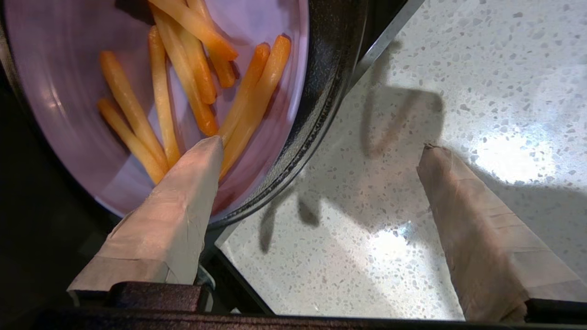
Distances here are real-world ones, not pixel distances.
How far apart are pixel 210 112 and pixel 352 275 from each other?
16.0 cm

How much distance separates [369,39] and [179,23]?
0.093 m

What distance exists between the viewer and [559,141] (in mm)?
159

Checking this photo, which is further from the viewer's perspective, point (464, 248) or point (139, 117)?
point (139, 117)

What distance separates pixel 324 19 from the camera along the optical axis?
129mm

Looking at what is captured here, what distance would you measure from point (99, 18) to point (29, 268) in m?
0.176

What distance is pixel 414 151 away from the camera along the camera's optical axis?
191 mm

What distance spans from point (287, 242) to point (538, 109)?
0.626 feet

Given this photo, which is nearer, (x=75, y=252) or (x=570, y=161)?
(x=570, y=161)

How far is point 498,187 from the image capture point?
0.175 m

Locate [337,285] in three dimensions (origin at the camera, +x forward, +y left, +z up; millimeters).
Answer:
(235, -34, -96)

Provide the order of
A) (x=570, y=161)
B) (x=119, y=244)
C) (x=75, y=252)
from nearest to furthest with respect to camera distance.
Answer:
(x=119, y=244) → (x=570, y=161) → (x=75, y=252)

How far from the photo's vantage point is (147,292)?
6.2 cm

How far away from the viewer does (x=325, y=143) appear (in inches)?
8.52

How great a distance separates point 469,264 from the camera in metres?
0.090

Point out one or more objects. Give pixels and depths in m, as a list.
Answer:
- dark turntable (330,69): 0.131 m
- counter (412,91): 0.184 m

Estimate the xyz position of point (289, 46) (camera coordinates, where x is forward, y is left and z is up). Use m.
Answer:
(0.130, 0.002, 0.052)

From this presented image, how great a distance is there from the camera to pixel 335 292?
0.237 m
